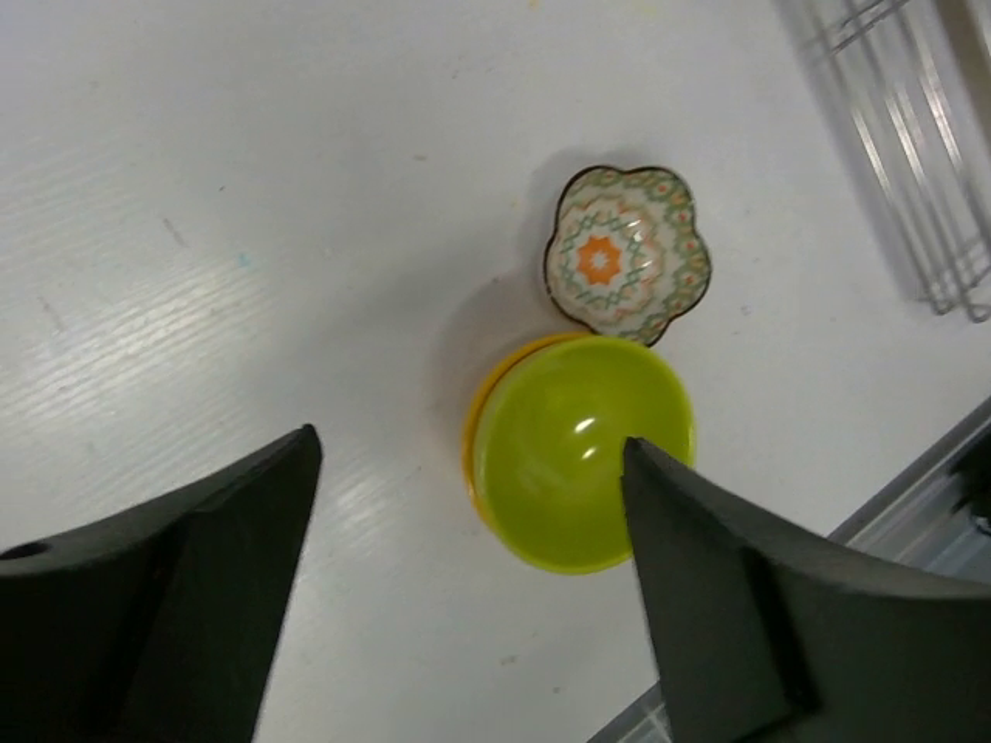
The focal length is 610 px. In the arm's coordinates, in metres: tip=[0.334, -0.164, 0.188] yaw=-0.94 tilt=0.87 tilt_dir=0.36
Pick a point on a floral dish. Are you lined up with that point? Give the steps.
Floral dish: at (627, 253)
Going straight down, the gripper lands at: (382, 389)
Gap right in the image ≈ 0.140 m
Gap up in the image ≈ 0.078 m
Image right, in the arm's axes = (cos(yaw), sin(yaw)) = (cos(-0.94), sin(-0.94)) = (0.590, -0.808)
Image up, in the arm's axes = (-sin(yaw), cos(yaw)) = (0.808, 0.590)
Move = gap right × image right + gap up × image up = 0.140 × (0.590, -0.808) + 0.078 × (0.808, 0.590) = (0.146, -0.067) m
New position = tip + move = (0.334, -0.164) + (0.146, -0.067) = (0.480, -0.231) m
Length of the move = √(0.146² + (-0.067)²) = 0.161 m
Lined up (within 0.02 m)? 0.161 ≥ 0.02, so no
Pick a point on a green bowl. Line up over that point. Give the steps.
Green bowl: at (581, 452)
Going straight down, the gripper lands at: (382, 389)
Gap right in the image ≈ 0.104 m
Gap up in the image ≈ -0.034 m
Image right, in the arm's axes = (cos(yaw), sin(yaw)) = (cos(-0.94), sin(-0.94)) = (0.590, -0.808)
Image up, in the arm's axes = (-sin(yaw), cos(yaw)) = (0.808, 0.590)
Move = gap right × image right + gap up × image up = 0.104 × (0.590, -0.808) + (-0.034) × (0.808, 0.590) = (0.034, -0.104) m
New position = tip + move = (0.334, -0.164) + (0.034, -0.104) = (0.368, -0.268) m
Length of the move = √(0.034² + (-0.104)²) = 0.109 m
Lined up before the move (within 0.02 m)? 0.109 ≥ 0.02, so no
